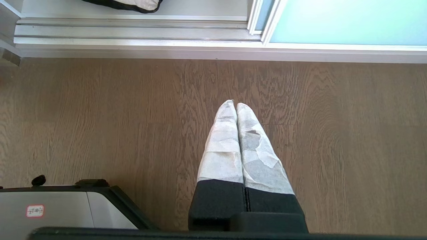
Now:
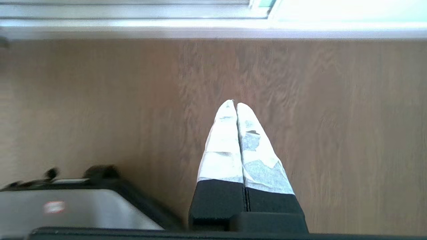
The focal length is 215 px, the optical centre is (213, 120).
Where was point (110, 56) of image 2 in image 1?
[114, 73]
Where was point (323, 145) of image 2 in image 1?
[325, 164]
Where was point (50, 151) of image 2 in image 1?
[41, 165]
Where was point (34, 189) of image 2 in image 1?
[18, 191]
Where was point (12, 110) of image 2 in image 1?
[10, 123]
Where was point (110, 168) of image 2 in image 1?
[102, 179]
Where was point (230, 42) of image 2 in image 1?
[229, 63]
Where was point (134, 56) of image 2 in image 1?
[137, 74]
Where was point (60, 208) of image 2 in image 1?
[42, 213]
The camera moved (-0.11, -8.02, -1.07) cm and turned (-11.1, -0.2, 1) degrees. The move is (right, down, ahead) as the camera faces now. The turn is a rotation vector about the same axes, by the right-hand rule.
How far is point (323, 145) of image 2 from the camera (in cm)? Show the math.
In image 1: (325, 164)
Lens distortion: small
Corrected for the turn = (325, 164) rotated by (11.1, 0.2, -1) degrees = (324, 120)
Disparity in y = 120 - 145 = -25 px
Pixels from centre = 120 - 120 = 0 px
Depth = (focal length * move down - pixels from centre * move ahead) / disparity = (215 * (-8.02) - 0 * (-1.07)) / (-25) = (-1724.3 - 0) / (-25) = -1724.3 / (-25) = 69.0 cm
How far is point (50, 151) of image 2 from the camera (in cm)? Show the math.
In image 1: (41, 165)
Lens distortion: small
Corrected for the turn = (41, 165) rotated by (11.1, 0.2, -1) degrees = (46, 126)
Disparity in y = 126 - 151 = -25 px
Pixels from centre = 126 - 120 = 6 px
Depth = (focal length * move down - pixels from centre * move ahead) / disparity = (215 * (-8.02) - 6 * (-1.07)) / (-25) = (-1724.3 - (-6.42)) / (-25) = -1717.88 / (-25) = 68.7 cm
